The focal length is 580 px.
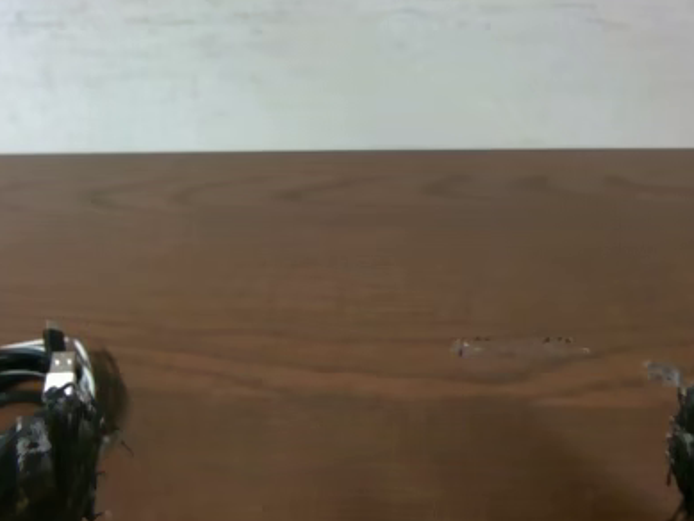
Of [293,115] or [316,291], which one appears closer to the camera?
[316,291]

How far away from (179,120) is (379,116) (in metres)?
0.209

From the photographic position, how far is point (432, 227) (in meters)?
0.471

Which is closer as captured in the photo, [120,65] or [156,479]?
[156,479]

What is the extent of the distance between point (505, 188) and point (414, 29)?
169 millimetres

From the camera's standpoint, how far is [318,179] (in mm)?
553

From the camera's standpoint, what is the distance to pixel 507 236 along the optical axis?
454 mm

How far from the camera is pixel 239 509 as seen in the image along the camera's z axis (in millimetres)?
278

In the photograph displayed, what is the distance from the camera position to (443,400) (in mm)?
322

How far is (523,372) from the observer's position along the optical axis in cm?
33.5

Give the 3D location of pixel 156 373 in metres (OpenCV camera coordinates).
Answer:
(-0.115, 0.068, 0.358)

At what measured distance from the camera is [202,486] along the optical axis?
0.954 feet

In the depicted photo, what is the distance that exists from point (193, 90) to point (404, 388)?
1.300ft

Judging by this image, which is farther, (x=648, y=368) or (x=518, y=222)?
(x=518, y=222)

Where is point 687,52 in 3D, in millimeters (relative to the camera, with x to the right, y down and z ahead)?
(317, -193, 513)

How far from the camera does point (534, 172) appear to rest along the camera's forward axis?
1.758 feet

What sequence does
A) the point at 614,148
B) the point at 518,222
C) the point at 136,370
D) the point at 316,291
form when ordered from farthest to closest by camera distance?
the point at 614,148, the point at 518,222, the point at 316,291, the point at 136,370

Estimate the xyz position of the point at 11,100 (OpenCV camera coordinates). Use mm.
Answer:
(-359, -172, 625)

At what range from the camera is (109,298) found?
425mm

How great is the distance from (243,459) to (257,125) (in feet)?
1.244

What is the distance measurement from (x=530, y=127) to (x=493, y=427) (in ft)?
1.159

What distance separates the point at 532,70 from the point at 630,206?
158mm

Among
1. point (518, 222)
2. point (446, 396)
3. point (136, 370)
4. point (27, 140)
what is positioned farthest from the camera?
point (27, 140)
